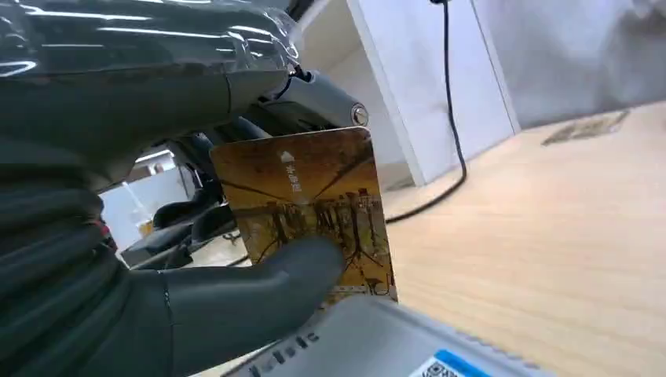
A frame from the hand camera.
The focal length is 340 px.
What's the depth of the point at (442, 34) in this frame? About 16.3 in
